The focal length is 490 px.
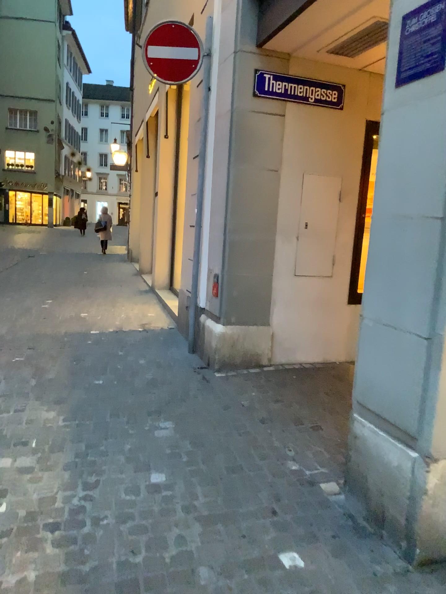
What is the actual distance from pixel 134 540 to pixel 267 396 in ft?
6.00

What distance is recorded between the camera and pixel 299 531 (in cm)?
208

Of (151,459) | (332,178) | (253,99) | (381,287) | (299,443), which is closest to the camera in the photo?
(381,287)

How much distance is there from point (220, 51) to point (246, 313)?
2.18 m

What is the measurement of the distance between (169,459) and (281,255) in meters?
2.19

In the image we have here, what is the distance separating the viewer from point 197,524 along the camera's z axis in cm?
210

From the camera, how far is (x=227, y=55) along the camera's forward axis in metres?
3.96

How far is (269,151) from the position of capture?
13.5 ft

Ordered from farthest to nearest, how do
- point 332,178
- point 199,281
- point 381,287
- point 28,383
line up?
point 199,281 > point 332,178 > point 28,383 > point 381,287

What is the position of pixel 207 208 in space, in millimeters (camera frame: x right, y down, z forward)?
(-142, -754, 4547)

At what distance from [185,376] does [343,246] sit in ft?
6.06

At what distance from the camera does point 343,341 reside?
464 cm

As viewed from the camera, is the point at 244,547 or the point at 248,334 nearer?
the point at 244,547

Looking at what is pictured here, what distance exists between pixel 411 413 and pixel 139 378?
2517 millimetres

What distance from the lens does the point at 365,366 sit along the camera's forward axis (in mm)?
2203

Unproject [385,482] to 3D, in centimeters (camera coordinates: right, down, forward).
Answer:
(67, 79, 203)

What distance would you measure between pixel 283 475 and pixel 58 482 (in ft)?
3.66

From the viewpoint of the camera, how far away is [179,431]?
9.90ft

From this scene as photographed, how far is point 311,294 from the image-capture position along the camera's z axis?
4.47m

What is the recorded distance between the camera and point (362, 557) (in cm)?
193

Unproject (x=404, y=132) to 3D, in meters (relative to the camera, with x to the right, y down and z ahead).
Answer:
(0.72, -0.62, 1.94)

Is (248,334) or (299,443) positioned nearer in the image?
(299,443)

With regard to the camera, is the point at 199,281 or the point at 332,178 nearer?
the point at 332,178
